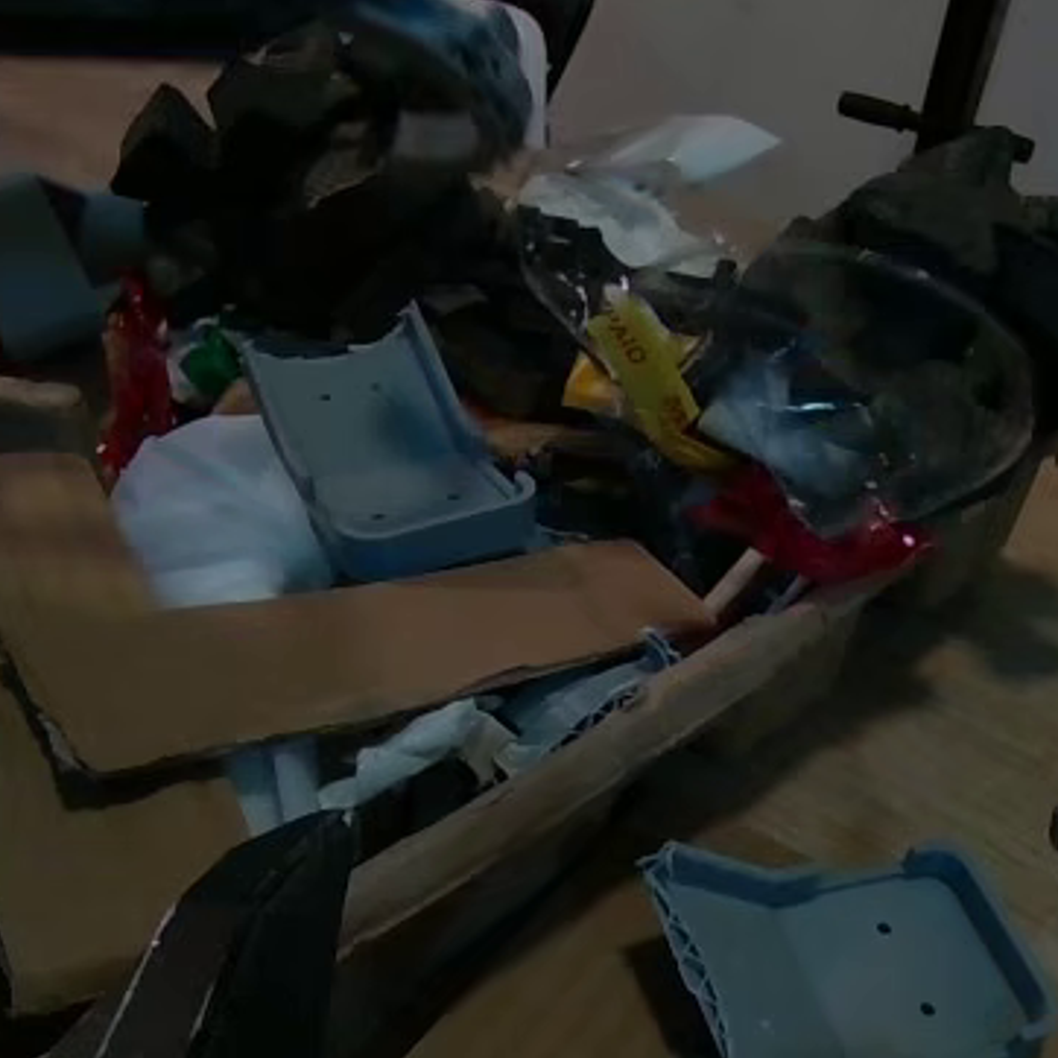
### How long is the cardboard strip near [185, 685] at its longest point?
about 4.8 in

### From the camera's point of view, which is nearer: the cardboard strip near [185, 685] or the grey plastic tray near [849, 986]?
the cardboard strip

